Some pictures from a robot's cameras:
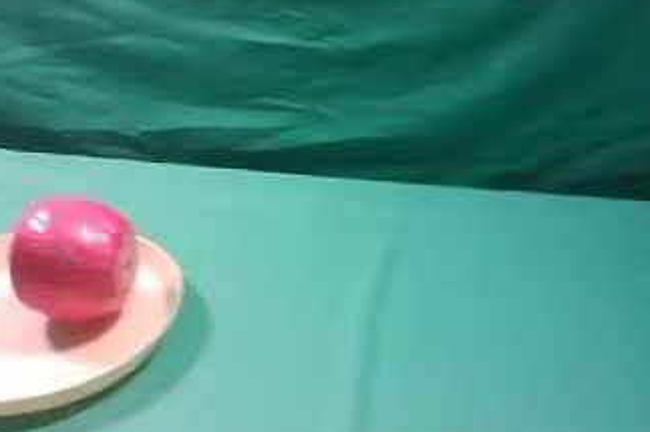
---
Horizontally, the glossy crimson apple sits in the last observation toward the left.
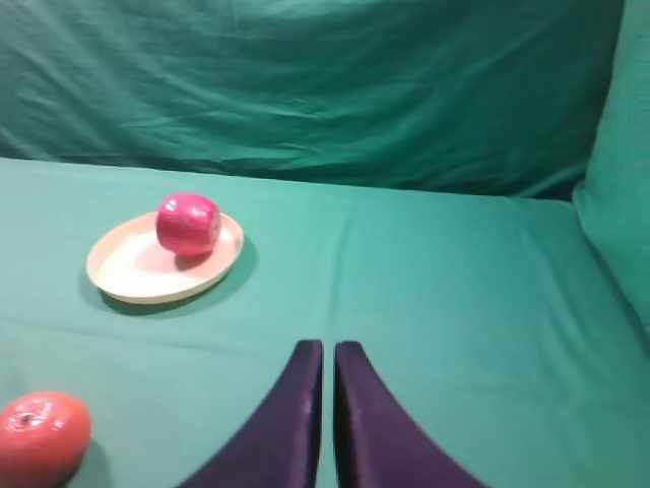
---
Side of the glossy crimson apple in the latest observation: left.
